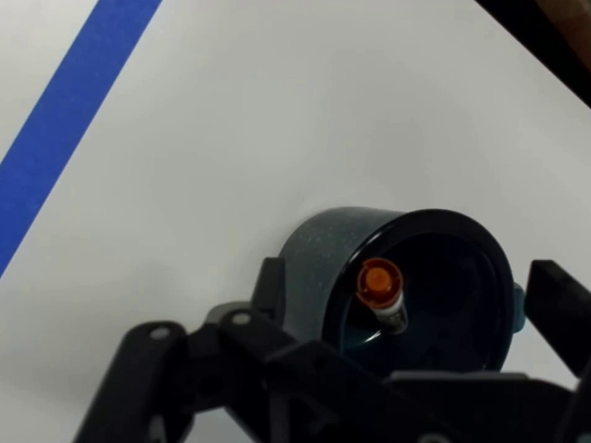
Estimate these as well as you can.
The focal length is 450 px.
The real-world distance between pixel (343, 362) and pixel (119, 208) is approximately 7 inches.
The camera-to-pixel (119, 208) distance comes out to 9 inches.
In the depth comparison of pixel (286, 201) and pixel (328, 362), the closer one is pixel (328, 362).
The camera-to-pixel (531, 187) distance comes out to 13 inches.
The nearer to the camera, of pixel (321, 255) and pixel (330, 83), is pixel (321, 255).
